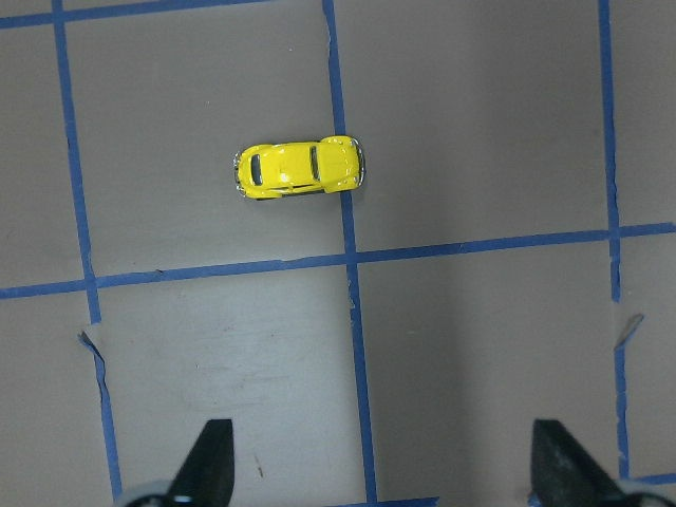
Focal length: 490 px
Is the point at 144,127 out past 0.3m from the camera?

Yes

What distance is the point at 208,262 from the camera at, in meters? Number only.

0.449

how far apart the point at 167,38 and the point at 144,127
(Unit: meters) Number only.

0.081

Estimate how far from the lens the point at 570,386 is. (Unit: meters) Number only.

0.459

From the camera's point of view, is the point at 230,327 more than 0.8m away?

No

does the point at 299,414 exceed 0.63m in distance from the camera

No

